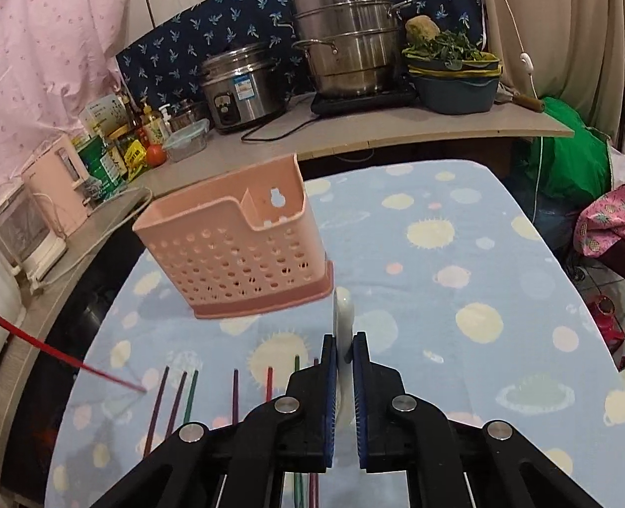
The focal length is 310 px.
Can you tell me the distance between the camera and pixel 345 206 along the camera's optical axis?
47.0 centimetres

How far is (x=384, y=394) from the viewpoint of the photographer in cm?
7.6

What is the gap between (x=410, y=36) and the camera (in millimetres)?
693

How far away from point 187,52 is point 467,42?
1.01 m

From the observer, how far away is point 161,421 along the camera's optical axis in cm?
26.9

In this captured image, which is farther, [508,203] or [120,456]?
[508,203]

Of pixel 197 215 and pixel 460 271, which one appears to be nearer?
pixel 197 215

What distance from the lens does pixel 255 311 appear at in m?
0.35

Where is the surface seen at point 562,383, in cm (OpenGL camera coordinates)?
(20.9, -10.9, -17.9)

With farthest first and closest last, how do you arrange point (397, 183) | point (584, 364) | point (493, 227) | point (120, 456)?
point (397, 183) → point (493, 227) → point (120, 456) → point (584, 364)

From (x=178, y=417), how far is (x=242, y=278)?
16.7 centimetres

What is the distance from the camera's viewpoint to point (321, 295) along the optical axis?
337 millimetres

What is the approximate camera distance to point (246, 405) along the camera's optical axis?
264mm

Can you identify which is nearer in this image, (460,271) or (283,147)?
(460,271)

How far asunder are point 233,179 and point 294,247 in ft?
0.33

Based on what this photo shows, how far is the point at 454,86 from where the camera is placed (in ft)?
1.83

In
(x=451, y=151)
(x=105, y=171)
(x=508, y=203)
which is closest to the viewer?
(x=508, y=203)

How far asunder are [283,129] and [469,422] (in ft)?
2.55

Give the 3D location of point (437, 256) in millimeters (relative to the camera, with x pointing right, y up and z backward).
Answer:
(144, -2, -336)

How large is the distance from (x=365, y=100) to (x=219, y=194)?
0.56 metres

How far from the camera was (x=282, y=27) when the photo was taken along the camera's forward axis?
2.919ft

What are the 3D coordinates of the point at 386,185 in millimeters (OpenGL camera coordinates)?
(119, 113, -487)

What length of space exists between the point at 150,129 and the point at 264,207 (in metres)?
0.95
